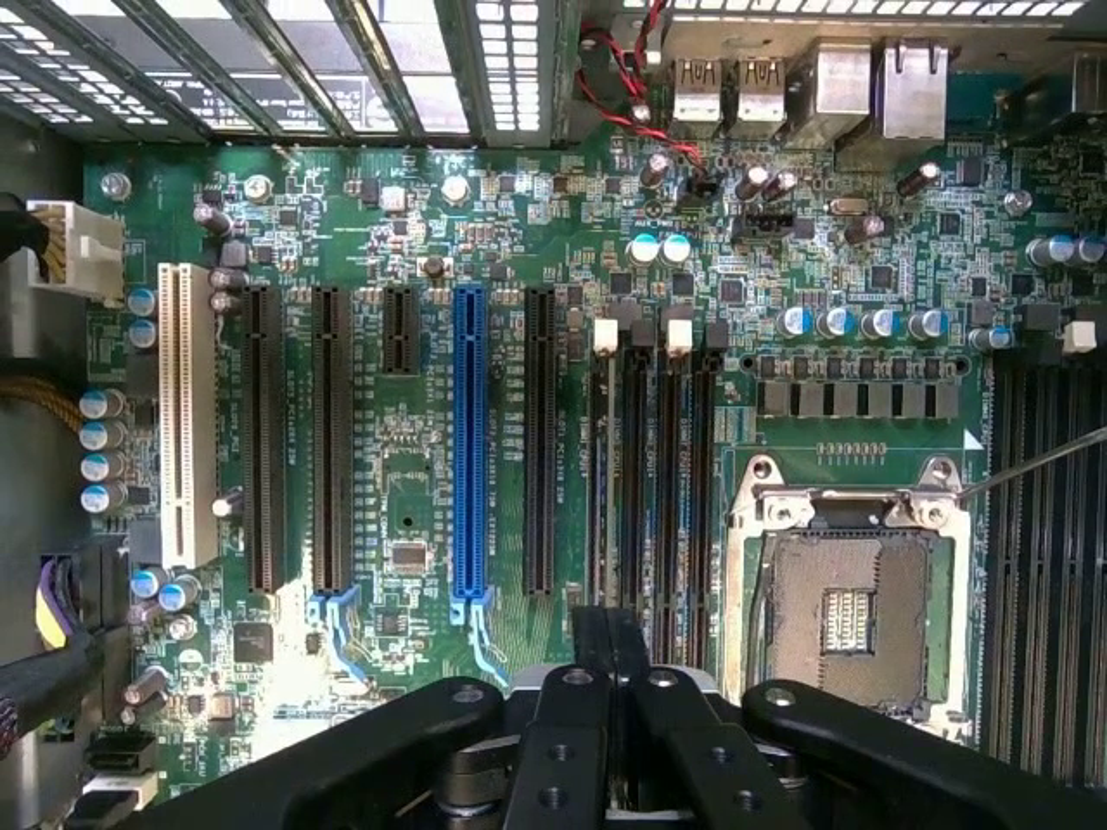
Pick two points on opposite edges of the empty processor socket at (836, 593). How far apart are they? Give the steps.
Physical size ≈ 7.4 cm
Edges: (728, 592), (963, 596)
Apparent size = √((963 − 728)² + (596 − 592)²) = 235 px
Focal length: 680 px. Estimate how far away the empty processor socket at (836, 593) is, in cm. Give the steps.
Depth = focal length × physical size ÷ apparent size = 680 × 7.4 ÷ 235 = 21.4 cm
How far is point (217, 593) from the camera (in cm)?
20.6
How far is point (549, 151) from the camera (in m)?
0.20
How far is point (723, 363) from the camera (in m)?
0.19
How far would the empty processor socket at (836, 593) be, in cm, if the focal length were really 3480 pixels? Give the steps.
Depth = focal length × physical size ÷ apparent size = 3480 × 7.4 ÷ 235 = 109.6 cm
